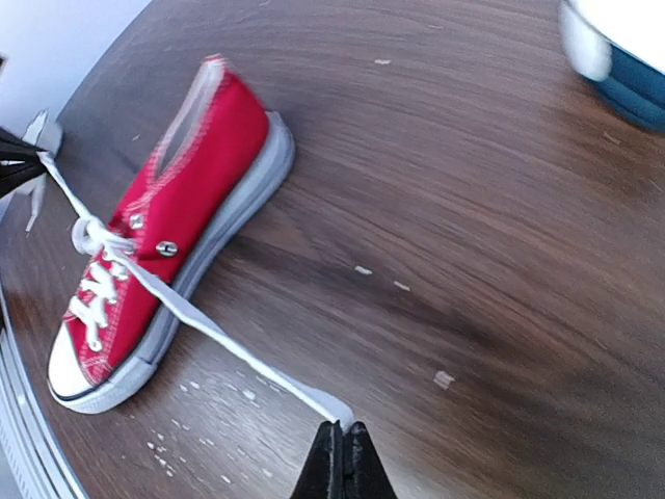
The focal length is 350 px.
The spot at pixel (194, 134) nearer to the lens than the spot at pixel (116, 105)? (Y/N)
Y.
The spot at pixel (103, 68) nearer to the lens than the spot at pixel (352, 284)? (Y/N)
N.
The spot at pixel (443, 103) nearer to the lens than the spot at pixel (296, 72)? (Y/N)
Y.
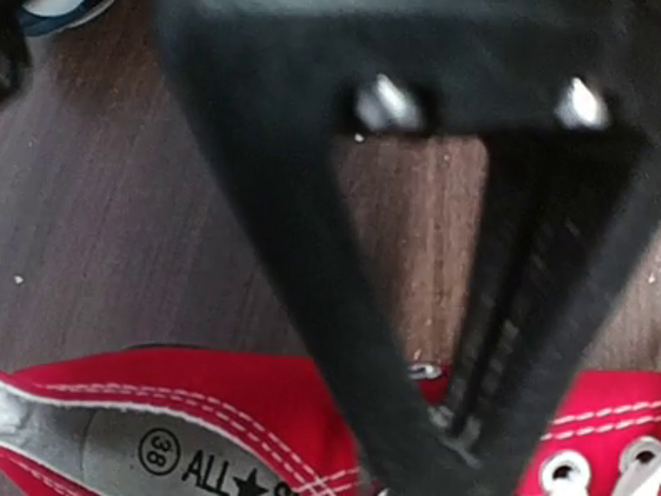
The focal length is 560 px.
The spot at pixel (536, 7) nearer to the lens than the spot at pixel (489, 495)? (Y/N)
Y.
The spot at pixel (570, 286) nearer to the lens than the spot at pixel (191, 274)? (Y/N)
Y.
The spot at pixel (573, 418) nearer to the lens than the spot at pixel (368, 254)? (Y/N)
Y.
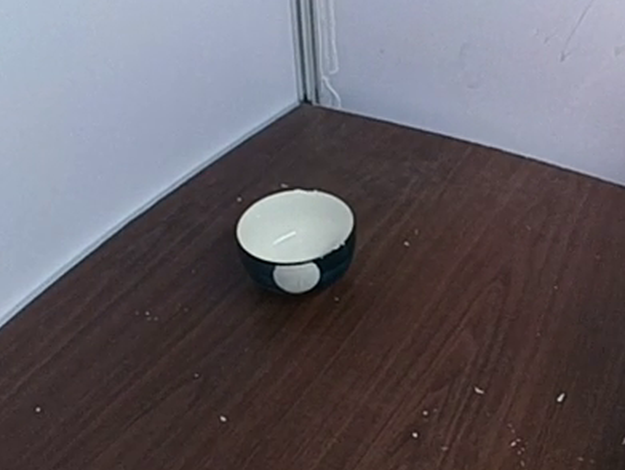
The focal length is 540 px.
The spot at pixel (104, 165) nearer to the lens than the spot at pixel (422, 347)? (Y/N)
N.
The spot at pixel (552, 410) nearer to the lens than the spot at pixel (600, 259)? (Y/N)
Y.
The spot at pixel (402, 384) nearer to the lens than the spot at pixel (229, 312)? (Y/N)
Y.
